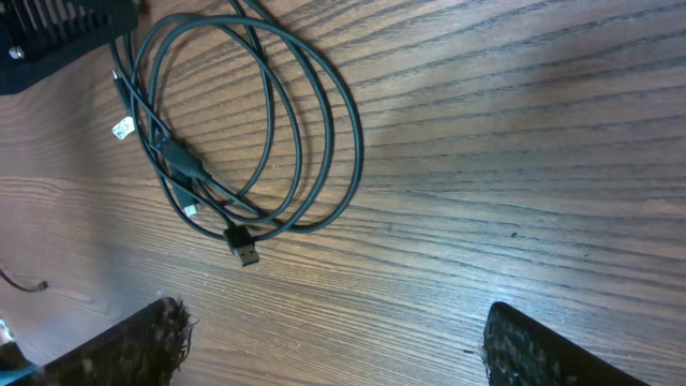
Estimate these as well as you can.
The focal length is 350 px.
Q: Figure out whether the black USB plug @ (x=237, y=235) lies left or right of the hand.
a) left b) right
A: a
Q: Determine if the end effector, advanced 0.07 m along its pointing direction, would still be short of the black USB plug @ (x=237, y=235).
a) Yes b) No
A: a
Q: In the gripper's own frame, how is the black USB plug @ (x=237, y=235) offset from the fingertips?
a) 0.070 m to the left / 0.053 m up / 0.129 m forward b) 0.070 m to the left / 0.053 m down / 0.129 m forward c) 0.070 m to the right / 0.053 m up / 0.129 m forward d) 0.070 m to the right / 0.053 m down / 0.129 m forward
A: b
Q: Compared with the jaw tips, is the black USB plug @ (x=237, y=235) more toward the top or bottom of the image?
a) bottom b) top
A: b
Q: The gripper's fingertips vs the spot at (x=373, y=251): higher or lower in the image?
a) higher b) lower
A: b
